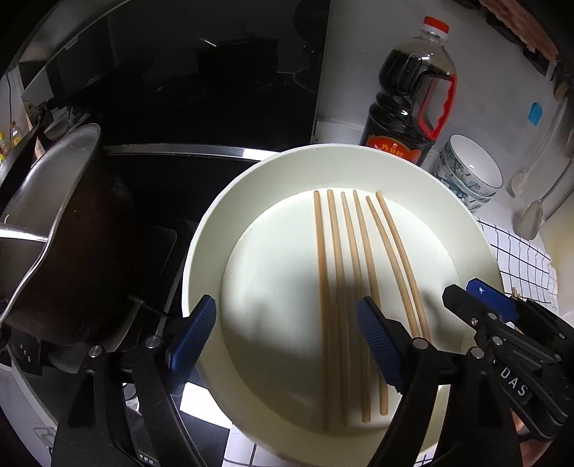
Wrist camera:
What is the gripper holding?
The gripper does not appear to be holding anything.
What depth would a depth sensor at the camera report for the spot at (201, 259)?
About 151mm
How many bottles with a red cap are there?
One
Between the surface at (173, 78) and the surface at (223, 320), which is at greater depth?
The surface at (173, 78)
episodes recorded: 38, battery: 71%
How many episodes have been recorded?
38 episodes
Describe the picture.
A large white bowl with several wooden chopsticks lying in it sits on a kitchen counter, with a dark bottle and small patterned bowls behind it, a pot to the left, and black gripper fingers in front.
